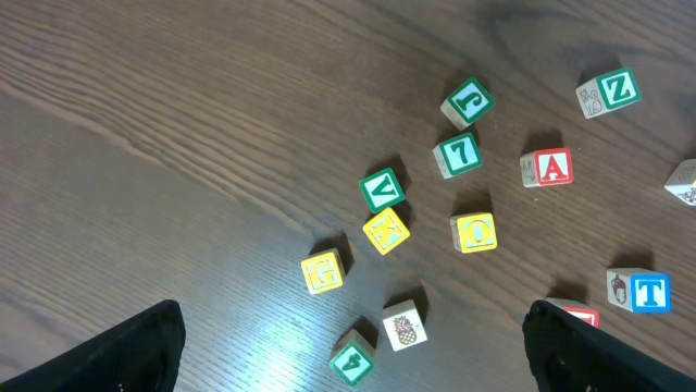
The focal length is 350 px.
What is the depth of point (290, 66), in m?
0.340
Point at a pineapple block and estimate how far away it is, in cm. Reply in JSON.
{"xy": [402, 321], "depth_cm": 29.7}
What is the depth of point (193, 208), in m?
0.342
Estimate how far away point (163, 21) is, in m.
0.350
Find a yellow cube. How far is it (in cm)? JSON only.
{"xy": [387, 233], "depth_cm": 29.9}
